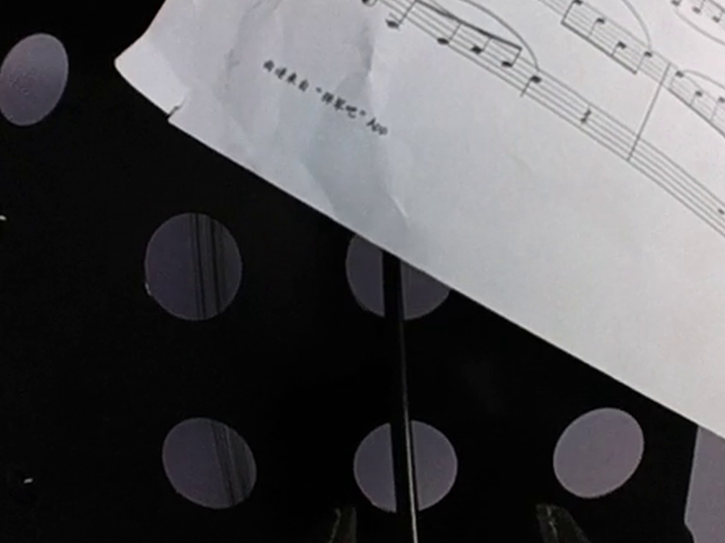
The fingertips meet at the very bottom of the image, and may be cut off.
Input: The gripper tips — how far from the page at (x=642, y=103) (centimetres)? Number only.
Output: 10
